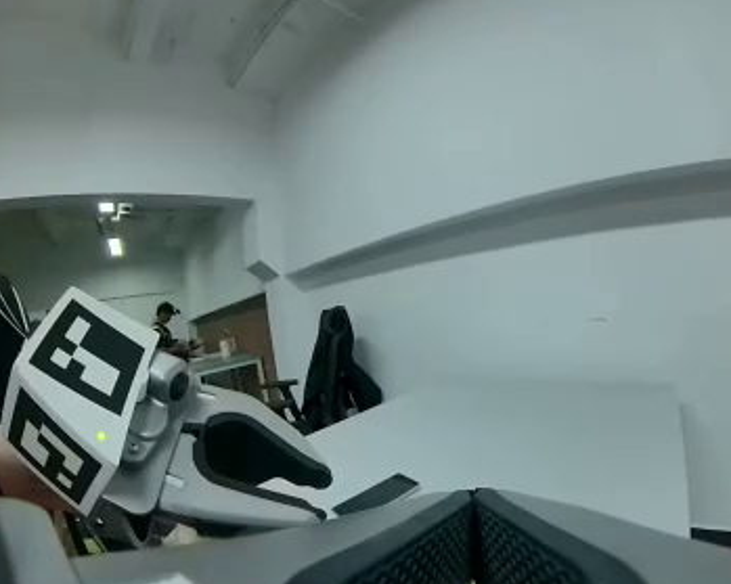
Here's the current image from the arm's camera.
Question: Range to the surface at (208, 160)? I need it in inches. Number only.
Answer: 86.5

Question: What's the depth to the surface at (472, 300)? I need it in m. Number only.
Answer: 1.237

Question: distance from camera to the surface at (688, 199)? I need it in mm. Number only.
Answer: 590

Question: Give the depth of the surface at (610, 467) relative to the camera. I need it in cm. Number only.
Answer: 28.0

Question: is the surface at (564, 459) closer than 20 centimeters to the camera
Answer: no

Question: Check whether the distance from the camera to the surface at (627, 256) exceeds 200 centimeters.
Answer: no

